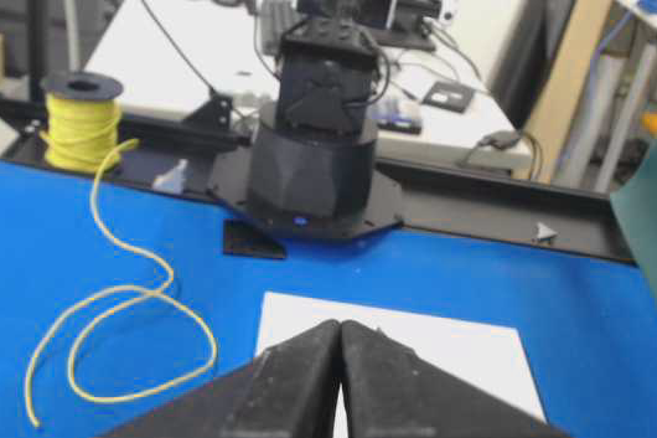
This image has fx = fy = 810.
true length of the yellow solder spool: 103mm
the yellow solder spool breadth: 69mm
